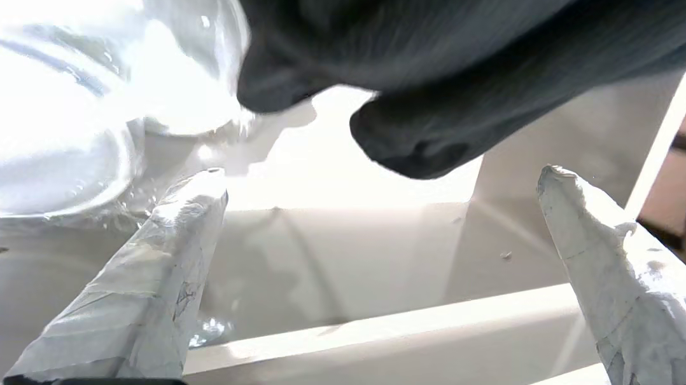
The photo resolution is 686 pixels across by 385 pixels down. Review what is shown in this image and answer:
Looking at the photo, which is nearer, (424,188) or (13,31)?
(13,31)

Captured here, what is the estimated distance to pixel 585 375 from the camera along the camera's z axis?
0.216 metres

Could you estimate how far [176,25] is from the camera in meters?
0.228

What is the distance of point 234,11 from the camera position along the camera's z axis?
23.6 centimetres

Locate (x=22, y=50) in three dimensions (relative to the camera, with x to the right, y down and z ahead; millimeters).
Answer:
(-150, -67, 195)

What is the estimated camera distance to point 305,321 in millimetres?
218

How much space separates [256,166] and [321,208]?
0.063 meters

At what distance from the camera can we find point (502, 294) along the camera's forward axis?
0.268 metres

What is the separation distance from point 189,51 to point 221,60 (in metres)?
0.018

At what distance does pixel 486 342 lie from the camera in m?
0.225

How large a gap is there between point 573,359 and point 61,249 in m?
0.285

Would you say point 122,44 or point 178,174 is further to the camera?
point 178,174

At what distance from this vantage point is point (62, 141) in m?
0.216

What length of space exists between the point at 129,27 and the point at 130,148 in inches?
2.64

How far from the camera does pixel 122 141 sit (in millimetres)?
235

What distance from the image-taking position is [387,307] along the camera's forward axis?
23.9 centimetres

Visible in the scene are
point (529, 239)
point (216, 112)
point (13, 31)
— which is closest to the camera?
point (13, 31)

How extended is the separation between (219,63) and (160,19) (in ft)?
0.123

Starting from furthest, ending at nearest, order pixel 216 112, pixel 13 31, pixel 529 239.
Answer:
pixel 529 239, pixel 216 112, pixel 13 31

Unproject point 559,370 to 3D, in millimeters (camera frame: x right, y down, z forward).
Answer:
(116, 96, 214)

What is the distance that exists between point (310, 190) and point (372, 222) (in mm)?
57

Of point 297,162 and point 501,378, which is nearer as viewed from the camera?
point 501,378

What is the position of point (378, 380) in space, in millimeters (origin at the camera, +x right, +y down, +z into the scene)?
(17, 90, 191)
